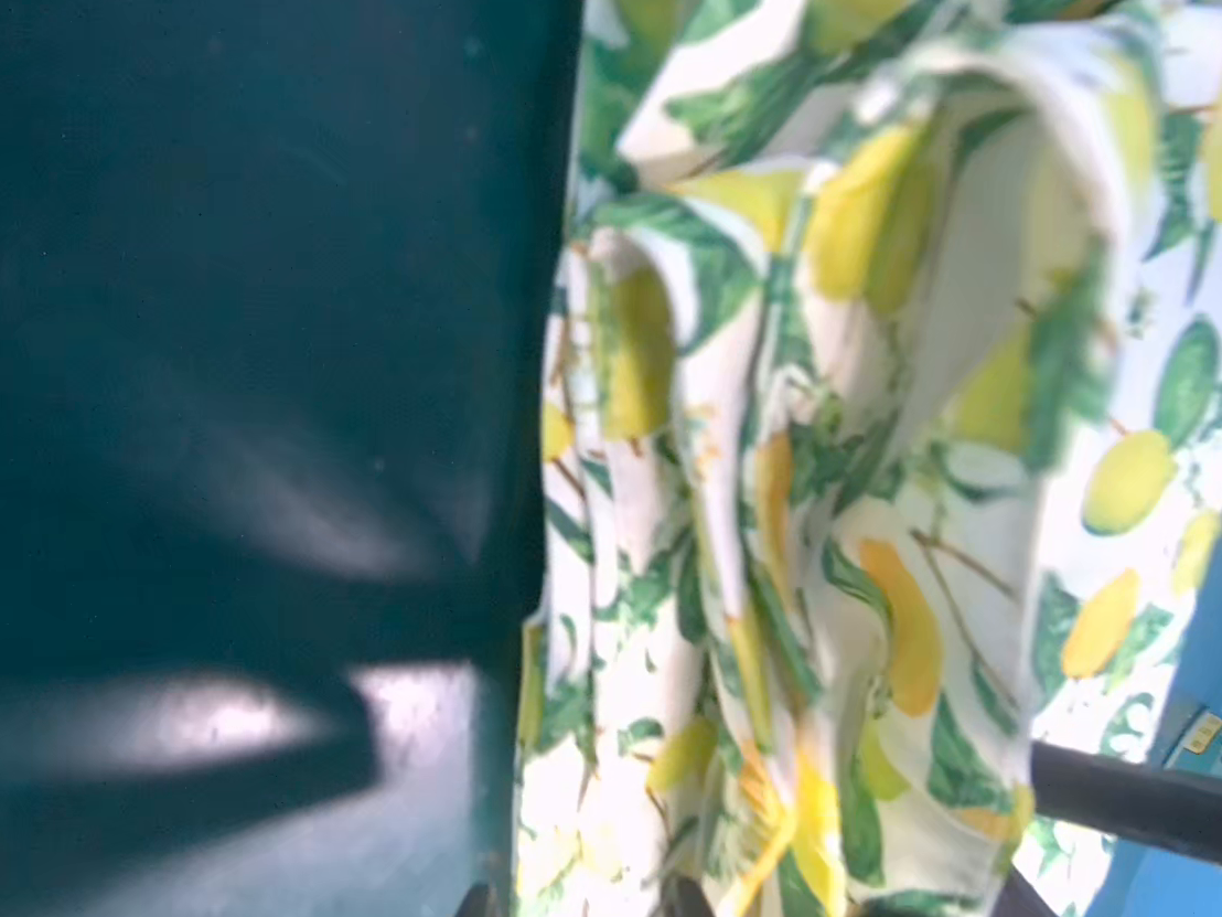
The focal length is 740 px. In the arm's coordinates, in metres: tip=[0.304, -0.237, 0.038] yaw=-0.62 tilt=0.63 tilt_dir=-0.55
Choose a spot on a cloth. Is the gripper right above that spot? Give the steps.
Cloth: pixel (812, 462)
Spot straight below the gripper: (544, 807)
Gap right in the image ~ 0.034 m
Gap up in the image ~ 0.044 m
Image right, in the arm's axes = (cos(yaw), sin(yaw)) = (cos(-0.62), sin(-0.62)) = (0.814, -0.581)
Image up, in the arm's axes = (-sin(yaw), cos(yaw)) = (0.581, 0.814)
Move = gap right * image right + gap up * image up = 0.034 * (0.814, -0.581) + 0.044 * (0.581, 0.814) = (0.053, 0.016) m
New position = tip + move = (0.304, -0.237) + (0.053, 0.016) = (0.357, -0.221) m
Length of the move = sqrt(0.053**2 + 0.016**2) = 0.055 m
Lined up (within 0.02 m)? 0.055 >= 0.02, so no
